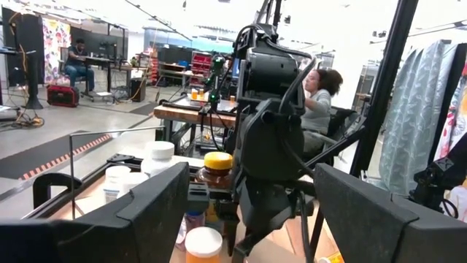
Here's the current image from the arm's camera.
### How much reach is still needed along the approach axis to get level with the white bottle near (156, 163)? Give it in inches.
11.1 inches

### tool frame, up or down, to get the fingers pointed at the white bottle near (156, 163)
down

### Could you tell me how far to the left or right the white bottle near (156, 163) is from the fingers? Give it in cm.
15.2 centimeters left

